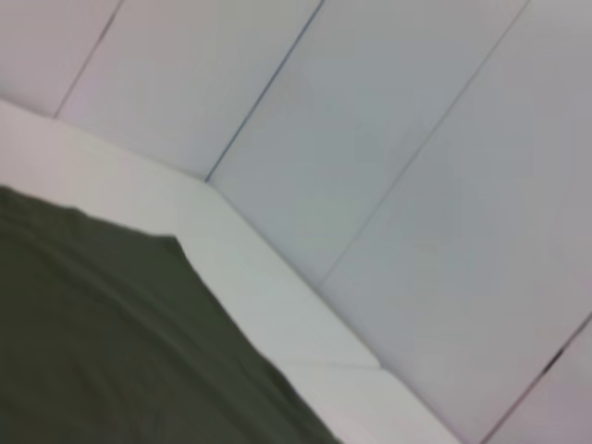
Compute the norm of the vector from pixel (76,73) to pixel (184,77). In inches, please. Number only.
7.9
Of pixel (488,428) and pixel (136,64), which is a longer way from the camera?
pixel (136,64)
Compute the depth of pixel (135,105) in camera coordinates. In inches, please. Number only.
40.2
With pixel (353,332) as zero, what's the depth of pixel (285,80) (inches)? Number only.
7.3
Does pixel (184,77) fall at a range of less than 20 inches from the camera?
no
How far away from the viewer does pixel (76,73) sit (inches)? Number only.
36.2
